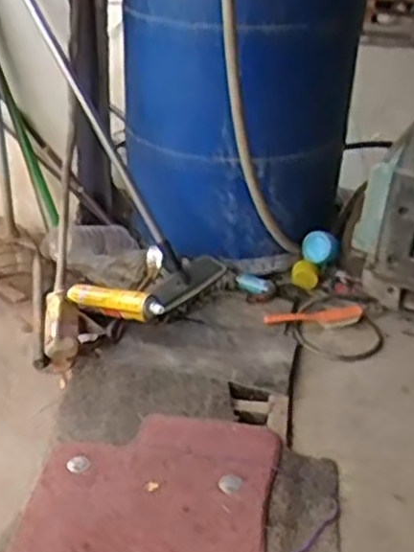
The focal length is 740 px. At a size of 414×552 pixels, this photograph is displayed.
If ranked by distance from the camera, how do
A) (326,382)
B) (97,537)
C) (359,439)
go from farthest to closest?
(326,382) > (359,439) > (97,537)

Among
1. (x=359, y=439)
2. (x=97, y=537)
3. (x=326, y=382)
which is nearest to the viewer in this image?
(x=97, y=537)

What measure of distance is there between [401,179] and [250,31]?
444mm

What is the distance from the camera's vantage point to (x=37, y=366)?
1591 mm

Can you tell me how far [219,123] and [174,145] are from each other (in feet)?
0.586

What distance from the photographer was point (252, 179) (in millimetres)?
1739

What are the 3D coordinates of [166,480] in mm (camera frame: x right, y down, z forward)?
(-74, 369, 1302)

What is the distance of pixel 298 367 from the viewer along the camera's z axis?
1661 mm

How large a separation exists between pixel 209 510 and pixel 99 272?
0.810 meters

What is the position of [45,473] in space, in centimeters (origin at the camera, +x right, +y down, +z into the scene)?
(-29.7, 36.5, 131.7)

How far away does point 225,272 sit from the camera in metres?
1.914

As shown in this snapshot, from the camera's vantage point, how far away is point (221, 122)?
5.703 ft

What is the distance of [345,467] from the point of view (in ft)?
4.521

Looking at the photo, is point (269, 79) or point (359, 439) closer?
point (359, 439)

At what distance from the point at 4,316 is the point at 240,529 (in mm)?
828

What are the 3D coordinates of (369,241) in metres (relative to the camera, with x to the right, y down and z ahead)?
(0.379, -0.077, 1.782)

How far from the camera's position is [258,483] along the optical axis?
130.0 centimetres

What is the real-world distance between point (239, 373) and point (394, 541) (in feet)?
1.572

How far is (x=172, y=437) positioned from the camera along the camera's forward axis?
1.415m

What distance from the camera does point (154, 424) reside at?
57.13 inches

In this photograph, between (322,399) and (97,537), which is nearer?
(97,537)

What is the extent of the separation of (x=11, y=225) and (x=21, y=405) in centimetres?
64.2

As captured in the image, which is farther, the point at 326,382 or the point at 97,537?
the point at 326,382
